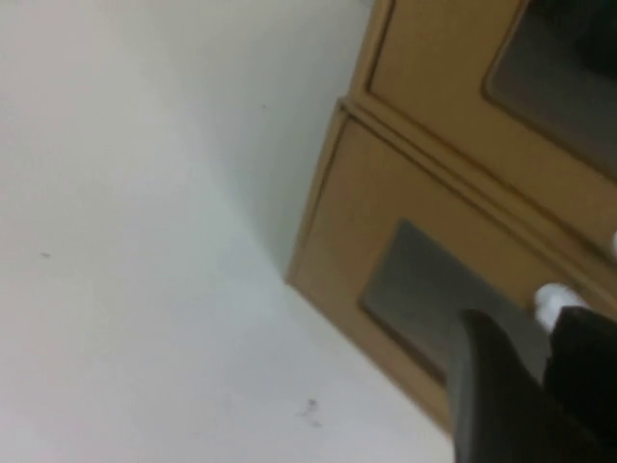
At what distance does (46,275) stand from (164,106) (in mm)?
186

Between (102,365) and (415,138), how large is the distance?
0.203 meters

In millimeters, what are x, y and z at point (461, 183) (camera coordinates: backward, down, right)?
(-256, -24, 70)

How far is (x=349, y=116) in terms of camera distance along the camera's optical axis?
286mm

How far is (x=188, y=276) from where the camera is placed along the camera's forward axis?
370 mm

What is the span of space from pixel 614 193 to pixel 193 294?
23.8 cm

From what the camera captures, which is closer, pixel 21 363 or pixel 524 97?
pixel 524 97

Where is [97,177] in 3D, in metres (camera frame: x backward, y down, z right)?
(-0.412, -0.043, -0.143)

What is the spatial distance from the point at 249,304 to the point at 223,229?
0.212ft

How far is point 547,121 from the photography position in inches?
8.80

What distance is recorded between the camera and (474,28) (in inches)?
8.95

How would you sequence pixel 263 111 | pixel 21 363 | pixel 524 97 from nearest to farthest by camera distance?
pixel 524 97 < pixel 21 363 < pixel 263 111

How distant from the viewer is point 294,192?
44.0cm

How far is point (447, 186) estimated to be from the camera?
263 mm

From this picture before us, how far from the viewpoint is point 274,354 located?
0.344m

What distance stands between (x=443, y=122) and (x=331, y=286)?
0.134 metres

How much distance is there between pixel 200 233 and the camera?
0.395 meters

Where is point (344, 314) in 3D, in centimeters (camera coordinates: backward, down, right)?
(-35.5, 4.7, 2.7)

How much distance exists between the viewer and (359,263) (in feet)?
1.068

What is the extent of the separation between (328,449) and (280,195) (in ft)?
0.629

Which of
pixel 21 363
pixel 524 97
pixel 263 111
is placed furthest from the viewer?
pixel 263 111

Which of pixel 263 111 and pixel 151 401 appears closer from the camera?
pixel 151 401
